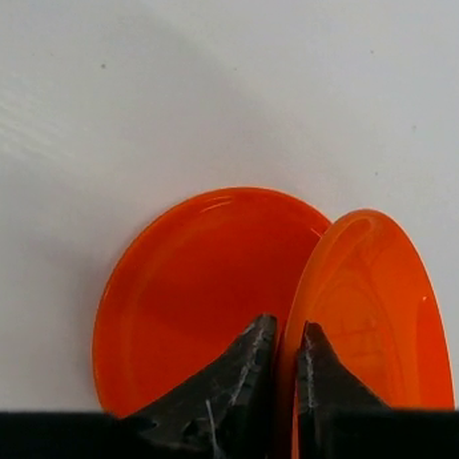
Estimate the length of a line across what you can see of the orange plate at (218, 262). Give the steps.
Physical size ≈ 12.7 cm
Edges: (93, 344), (319, 214)
Size in pixels = √((319 - 93)² + (344 - 214)²) = 261 px
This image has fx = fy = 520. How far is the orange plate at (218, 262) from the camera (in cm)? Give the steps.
Distance from the camera = focal length · physical size / size in pixels = 520 · 12.7 / 261 = 25.3 cm
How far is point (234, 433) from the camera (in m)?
0.083
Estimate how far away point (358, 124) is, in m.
0.306
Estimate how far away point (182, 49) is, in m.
0.249
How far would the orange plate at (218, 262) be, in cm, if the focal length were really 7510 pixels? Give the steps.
Distance from the camera = focal length · physical size / size in pixels = 7510 · 12.7 / 261 = 365.4 cm
